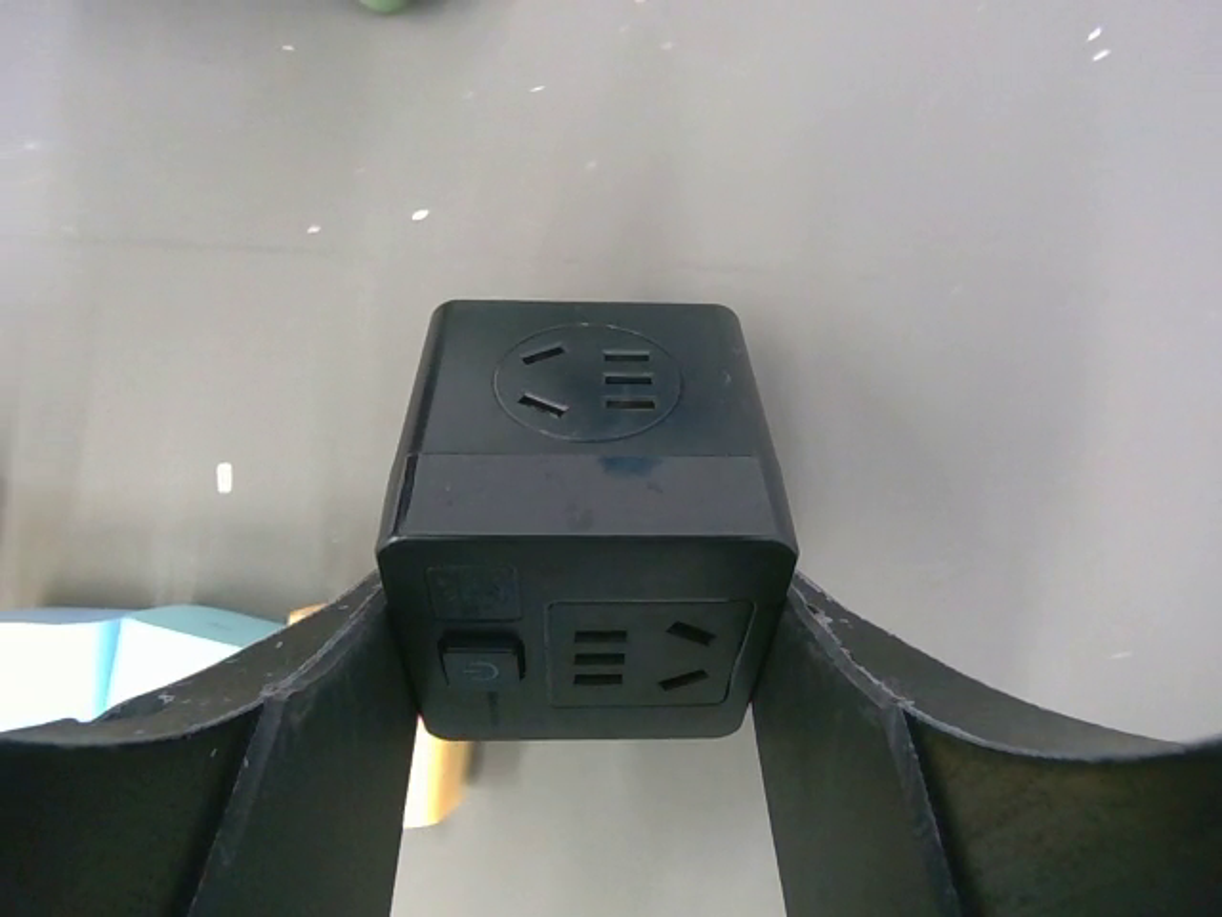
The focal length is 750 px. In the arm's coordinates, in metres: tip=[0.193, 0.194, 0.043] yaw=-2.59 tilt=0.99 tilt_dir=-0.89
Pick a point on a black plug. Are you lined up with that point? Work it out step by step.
Black plug: pixel (587, 549)
Spot straight below the gripper: (592, 566)
Offset right in the image ≈ 0.009 m
Offset up in the image ≈ 0.004 m
Image right, in the arm's axes = (cos(yaw), sin(yaw)) = (cos(-2.59), sin(-2.59)) = (-0.852, -0.524)
Image up, in the arm's axes = (-sin(yaw), cos(yaw)) = (0.524, -0.852)
Move = offset right × image right + offset up × image up = 0.009 × (-0.852, -0.524) + 0.004 × (0.524, -0.852) = (-0.006, -0.008) m
New position = tip + move = (0.193, 0.194) + (-0.006, -0.008) = (0.187, 0.186) m
Length of the move = √((-0.006)² + (-0.008)²) = 0.010 m
Lined up (within 0.02 m)? 0.010 < 0.02, so yes
